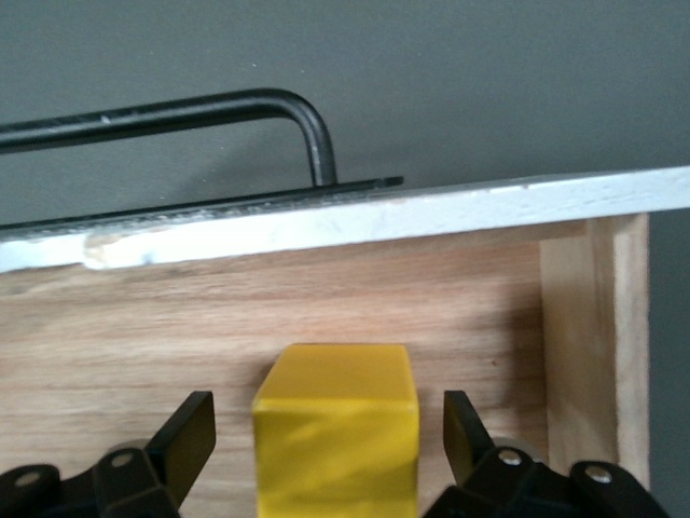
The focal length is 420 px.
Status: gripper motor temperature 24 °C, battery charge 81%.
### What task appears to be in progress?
Picking up or placing an object in a drawer

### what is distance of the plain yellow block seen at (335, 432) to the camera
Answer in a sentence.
In this image, the depth of the plain yellow block seen at (335, 432) is roughly 0.125 metres.

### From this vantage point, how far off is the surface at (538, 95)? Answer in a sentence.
The camera sees the surface at (538, 95) at a depth of 0.255 metres.

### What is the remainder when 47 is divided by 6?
Five

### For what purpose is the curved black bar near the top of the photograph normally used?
Pulling something open or closed

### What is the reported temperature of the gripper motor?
The reported gripper motor temperature is 24 °C.

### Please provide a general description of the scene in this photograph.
A yellow block sits between the two black jaws of a gripper, in front of a pale wooden surface that appears to be the inside of a drawer. A white edge and a curved black handle are visible above it. The background is a plain dark grey.

